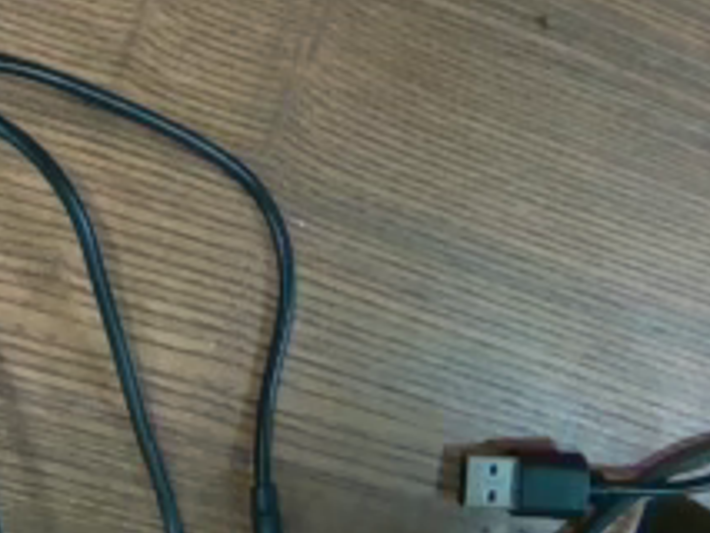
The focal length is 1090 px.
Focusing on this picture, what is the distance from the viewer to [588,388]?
0.909 feet

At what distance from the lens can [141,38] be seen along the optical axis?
8.69 inches

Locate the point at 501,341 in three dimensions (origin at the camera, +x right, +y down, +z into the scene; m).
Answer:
(0.032, 0.017, 0.265)

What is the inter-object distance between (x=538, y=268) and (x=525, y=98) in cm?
4.0

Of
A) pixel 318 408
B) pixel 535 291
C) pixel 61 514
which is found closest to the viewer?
pixel 61 514

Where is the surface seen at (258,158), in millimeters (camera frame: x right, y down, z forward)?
(-21, -23, 235)

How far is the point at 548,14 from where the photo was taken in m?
0.262

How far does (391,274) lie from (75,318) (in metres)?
0.073

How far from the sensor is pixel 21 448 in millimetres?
219

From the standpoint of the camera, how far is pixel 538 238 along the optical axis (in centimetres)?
26.7

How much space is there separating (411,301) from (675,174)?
76mm

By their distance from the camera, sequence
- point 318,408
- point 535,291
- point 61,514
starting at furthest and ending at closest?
point 535,291 > point 318,408 > point 61,514

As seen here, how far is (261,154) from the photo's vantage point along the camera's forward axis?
235 millimetres

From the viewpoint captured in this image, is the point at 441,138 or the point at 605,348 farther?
the point at 605,348

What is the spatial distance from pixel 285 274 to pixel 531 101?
7.3 cm

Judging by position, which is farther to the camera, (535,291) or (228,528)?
(535,291)

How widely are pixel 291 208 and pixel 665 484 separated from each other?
0.386 ft

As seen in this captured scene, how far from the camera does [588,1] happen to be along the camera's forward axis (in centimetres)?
26.7

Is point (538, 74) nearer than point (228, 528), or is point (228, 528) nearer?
point (228, 528)

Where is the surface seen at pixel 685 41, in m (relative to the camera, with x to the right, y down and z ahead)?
(0.078, -0.055, 0.279)

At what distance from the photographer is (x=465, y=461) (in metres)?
0.264

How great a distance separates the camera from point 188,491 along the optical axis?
0.236 meters
